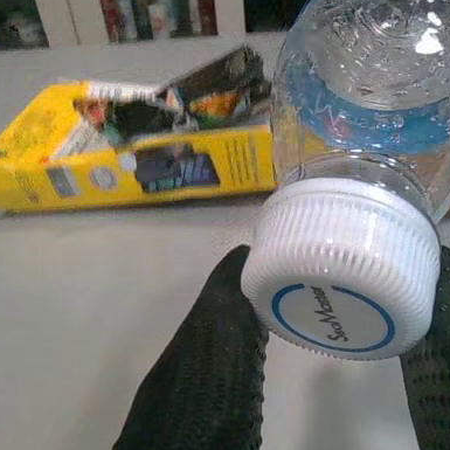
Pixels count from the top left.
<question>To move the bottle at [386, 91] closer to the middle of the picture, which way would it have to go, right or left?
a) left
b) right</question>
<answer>a) left</answer>
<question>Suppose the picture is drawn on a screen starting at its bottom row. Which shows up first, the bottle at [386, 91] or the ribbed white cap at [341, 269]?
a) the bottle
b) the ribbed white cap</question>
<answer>b) the ribbed white cap</answer>
